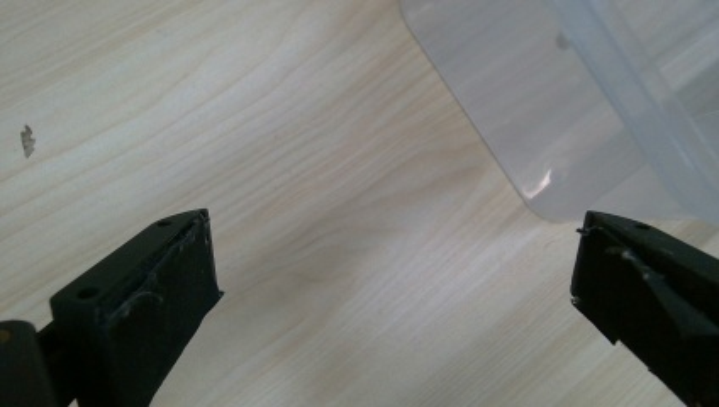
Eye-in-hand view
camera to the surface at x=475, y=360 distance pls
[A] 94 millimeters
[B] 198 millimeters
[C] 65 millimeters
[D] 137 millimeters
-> B
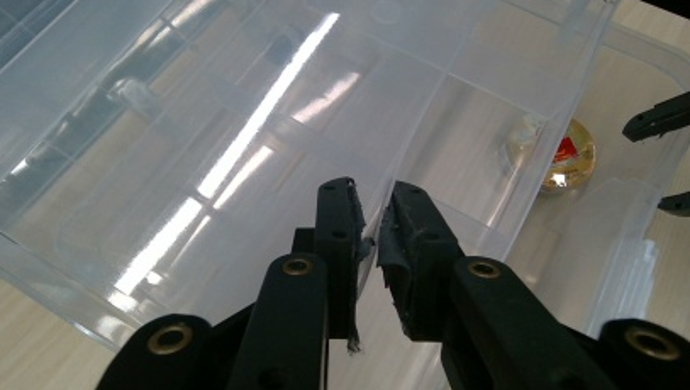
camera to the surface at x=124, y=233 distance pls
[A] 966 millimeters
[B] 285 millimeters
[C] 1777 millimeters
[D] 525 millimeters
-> B
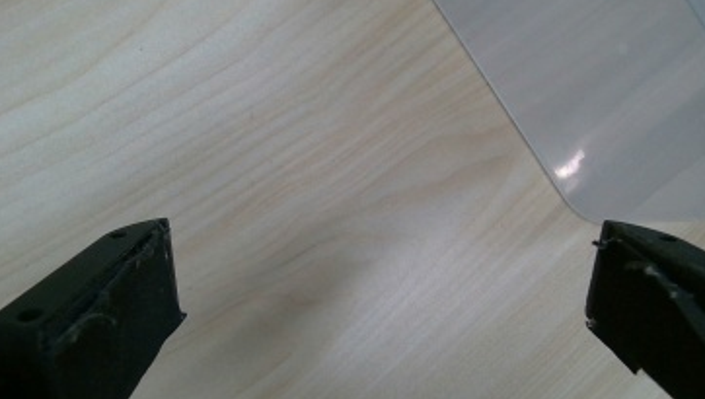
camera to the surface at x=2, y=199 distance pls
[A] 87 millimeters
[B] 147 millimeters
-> B
